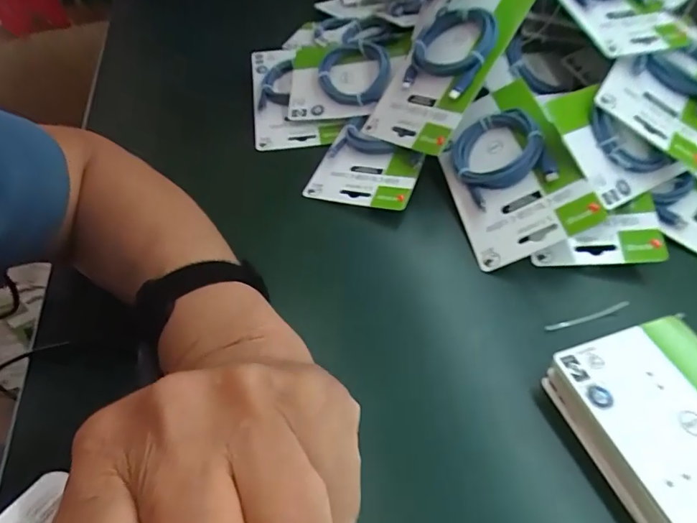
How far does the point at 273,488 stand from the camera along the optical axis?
11.9cm

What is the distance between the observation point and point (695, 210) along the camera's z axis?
39.8 cm

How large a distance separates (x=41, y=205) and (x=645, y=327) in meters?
0.388

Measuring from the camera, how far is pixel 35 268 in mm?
755

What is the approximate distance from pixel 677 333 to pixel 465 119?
0.239 metres

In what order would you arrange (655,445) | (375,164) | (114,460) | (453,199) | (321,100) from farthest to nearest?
(321,100) > (375,164) > (453,199) > (655,445) > (114,460)

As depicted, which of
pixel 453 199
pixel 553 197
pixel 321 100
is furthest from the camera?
pixel 321 100

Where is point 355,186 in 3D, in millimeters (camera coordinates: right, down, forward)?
(7, -72, 433)

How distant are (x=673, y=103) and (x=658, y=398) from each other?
0.264 m

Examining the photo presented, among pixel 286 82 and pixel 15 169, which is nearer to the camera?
pixel 15 169

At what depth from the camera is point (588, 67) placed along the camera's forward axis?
438mm

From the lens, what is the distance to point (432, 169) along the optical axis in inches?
16.57

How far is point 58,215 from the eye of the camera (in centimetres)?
28.3

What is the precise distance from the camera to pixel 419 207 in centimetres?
41.0

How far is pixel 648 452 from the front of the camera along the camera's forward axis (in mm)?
246

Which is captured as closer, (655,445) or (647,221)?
(655,445)

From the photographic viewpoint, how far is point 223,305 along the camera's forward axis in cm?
24.1

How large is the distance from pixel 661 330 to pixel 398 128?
0.894ft

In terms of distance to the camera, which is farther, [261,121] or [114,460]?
[261,121]

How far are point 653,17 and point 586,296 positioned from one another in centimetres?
27.1

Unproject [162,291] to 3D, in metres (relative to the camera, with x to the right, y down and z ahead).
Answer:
(-0.127, 0.020, 0.308)

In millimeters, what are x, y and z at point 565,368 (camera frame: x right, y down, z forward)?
(134, 66, 278)

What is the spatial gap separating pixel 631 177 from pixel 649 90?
0.257 ft
